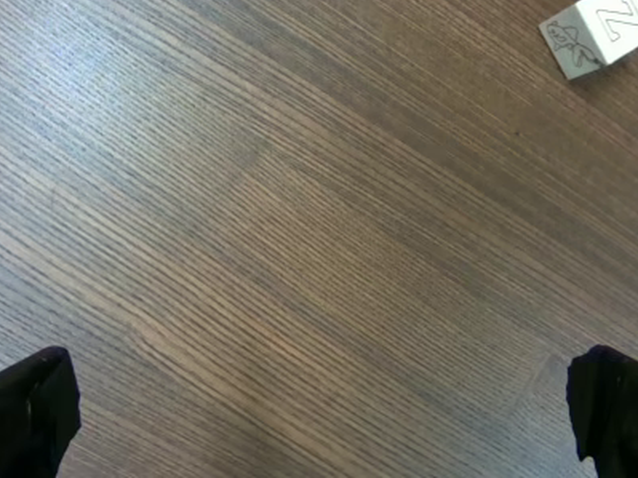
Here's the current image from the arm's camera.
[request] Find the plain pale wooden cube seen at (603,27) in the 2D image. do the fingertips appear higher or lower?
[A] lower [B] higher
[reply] A
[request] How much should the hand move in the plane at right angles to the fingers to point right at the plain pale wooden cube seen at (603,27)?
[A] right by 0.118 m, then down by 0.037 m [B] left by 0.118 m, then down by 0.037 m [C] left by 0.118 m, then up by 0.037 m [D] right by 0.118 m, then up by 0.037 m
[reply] D
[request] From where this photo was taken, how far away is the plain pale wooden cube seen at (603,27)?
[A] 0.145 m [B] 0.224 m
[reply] B
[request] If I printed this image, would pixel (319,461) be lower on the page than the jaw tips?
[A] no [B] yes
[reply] B
